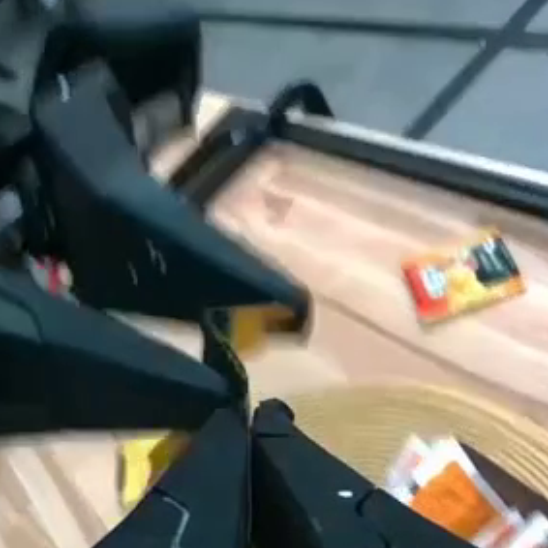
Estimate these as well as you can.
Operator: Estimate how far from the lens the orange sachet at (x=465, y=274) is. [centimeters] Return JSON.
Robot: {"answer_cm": 47.9}
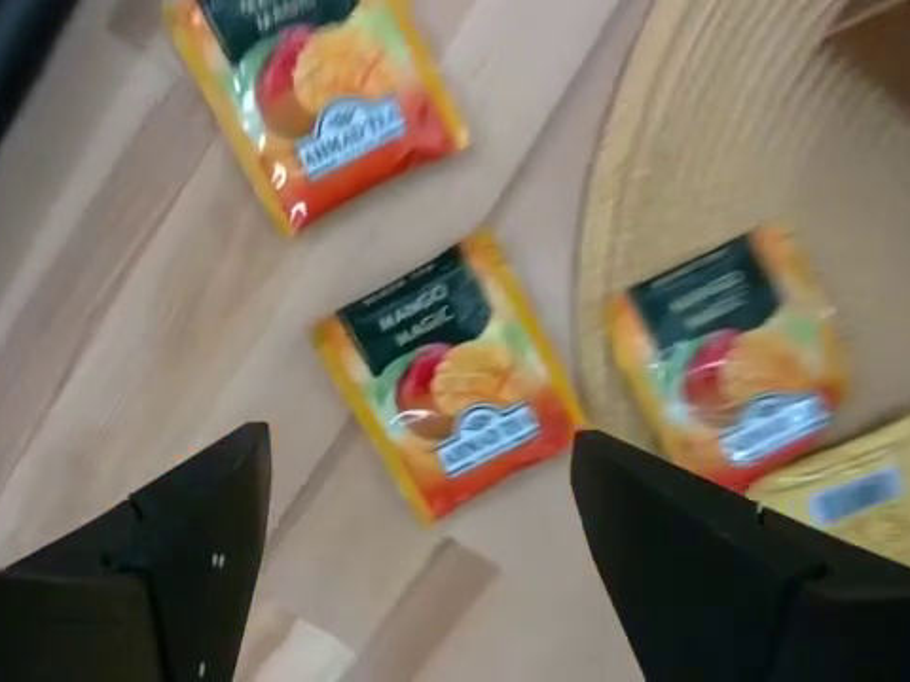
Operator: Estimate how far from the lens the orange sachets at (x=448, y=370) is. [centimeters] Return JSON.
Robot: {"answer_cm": 19.3}
